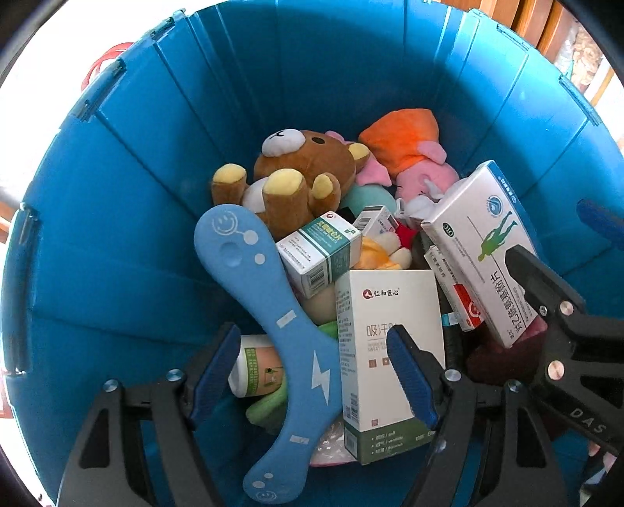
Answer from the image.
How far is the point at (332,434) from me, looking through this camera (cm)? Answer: approx. 15.2 cm
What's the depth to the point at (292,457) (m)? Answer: approx. 0.134 m
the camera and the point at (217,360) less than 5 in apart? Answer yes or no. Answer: yes
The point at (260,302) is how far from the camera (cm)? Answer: approx. 15.4 cm
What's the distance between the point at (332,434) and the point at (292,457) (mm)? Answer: approx. 37 mm
